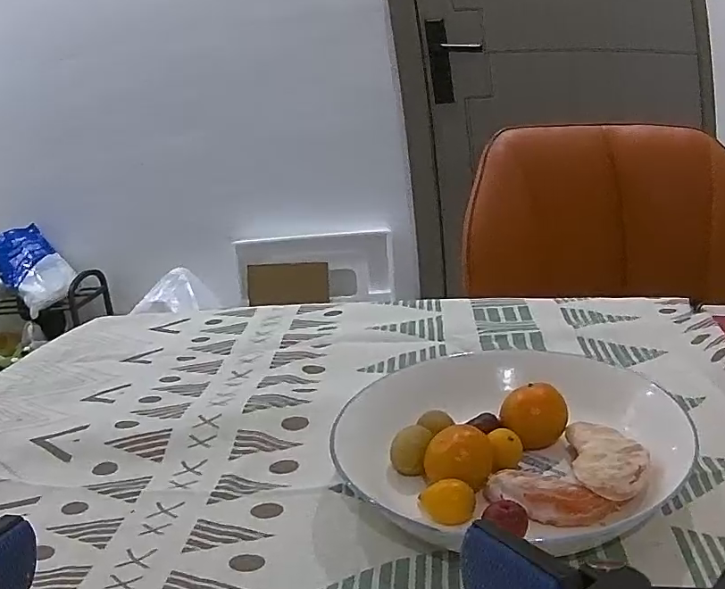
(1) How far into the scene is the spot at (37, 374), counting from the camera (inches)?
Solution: It's about 23.3 in away.
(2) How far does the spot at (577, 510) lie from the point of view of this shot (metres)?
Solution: Maybe 0.309 m.
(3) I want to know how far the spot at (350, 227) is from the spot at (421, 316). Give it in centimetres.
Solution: Roughly 129.8 cm.
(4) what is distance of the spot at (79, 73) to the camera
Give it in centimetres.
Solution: It's roughly 188.0 cm from the lens.
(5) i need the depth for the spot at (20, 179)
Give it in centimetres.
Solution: Around 202.0 cm.
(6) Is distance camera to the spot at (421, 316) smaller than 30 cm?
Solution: no
